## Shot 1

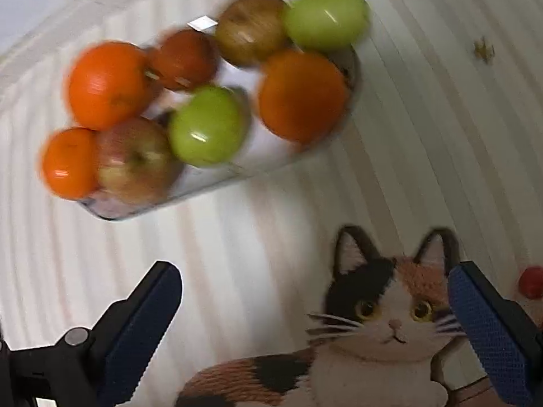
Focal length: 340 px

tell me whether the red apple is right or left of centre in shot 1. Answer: left
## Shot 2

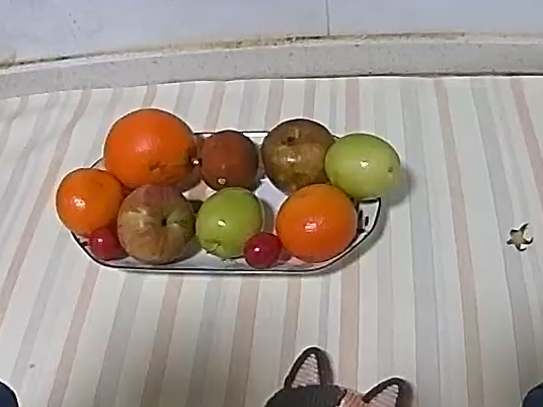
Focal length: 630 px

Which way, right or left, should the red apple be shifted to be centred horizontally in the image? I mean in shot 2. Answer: right
